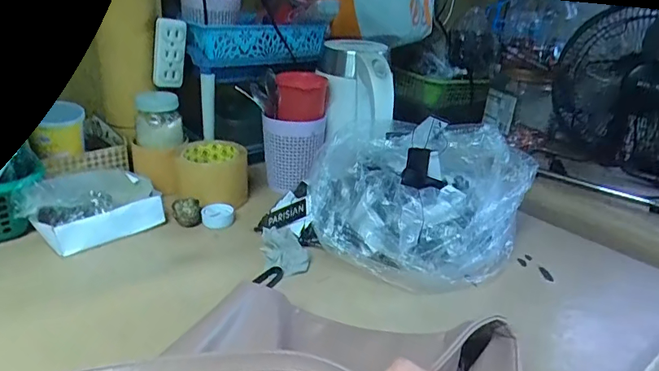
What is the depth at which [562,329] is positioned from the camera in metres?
0.490

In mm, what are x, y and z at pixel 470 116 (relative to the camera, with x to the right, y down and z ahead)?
(344, -167, 1143)

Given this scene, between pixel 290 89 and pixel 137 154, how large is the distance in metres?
0.245

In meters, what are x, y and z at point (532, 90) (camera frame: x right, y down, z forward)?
(0.448, -0.209, 1.035)

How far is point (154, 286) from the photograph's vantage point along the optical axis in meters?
0.514

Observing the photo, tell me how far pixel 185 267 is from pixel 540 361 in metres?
0.393

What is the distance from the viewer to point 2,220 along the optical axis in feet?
1.772

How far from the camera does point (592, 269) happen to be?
58.3 cm

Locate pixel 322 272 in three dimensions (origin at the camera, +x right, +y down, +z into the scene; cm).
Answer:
(-0.8, 10.3, 55.3)

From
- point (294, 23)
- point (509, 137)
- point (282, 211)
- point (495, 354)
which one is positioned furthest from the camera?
point (509, 137)

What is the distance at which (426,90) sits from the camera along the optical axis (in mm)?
1018

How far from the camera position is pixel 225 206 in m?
0.640

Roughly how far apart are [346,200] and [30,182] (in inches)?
13.95

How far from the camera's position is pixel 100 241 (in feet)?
1.845

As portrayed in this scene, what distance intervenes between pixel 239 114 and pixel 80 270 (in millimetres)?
401

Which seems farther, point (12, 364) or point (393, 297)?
point (393, 297)

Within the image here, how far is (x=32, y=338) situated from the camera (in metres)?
0.433

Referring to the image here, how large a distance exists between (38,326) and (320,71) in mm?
522

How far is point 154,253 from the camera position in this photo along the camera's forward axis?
0.567m

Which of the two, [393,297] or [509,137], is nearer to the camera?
[393,297]

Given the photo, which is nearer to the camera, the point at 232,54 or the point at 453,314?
the point at 453,314

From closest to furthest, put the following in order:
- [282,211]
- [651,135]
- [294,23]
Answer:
[282,211] → [294,23] → [651,135]

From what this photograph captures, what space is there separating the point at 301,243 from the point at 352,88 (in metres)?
0.257
